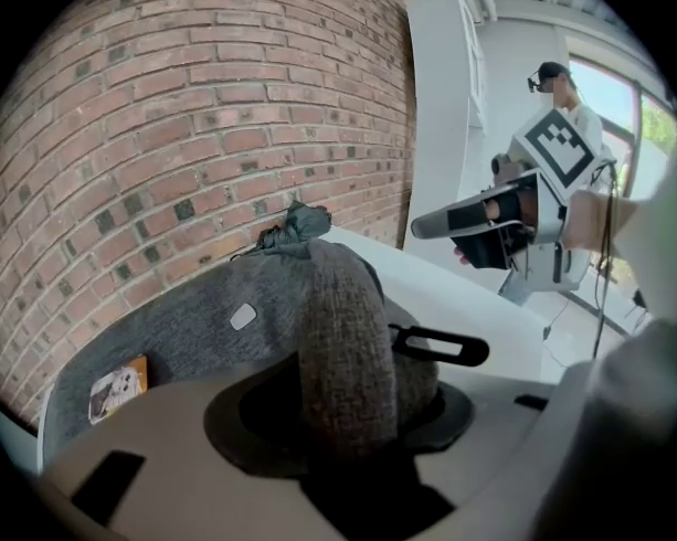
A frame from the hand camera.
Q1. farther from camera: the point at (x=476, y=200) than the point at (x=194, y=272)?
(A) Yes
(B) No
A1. (B) No

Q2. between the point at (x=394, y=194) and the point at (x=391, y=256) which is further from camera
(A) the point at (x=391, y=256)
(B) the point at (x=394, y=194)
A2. (B) the point at (x=394, y=194)

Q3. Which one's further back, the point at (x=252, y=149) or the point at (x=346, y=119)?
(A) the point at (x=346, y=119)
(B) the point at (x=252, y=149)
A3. (A) the point at (x=346, y=119)

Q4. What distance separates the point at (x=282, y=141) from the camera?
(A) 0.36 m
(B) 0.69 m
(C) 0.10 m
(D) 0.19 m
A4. (A) 0.36 m

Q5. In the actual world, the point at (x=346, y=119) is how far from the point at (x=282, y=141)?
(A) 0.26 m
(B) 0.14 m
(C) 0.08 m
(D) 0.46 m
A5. (A) 0.26 m

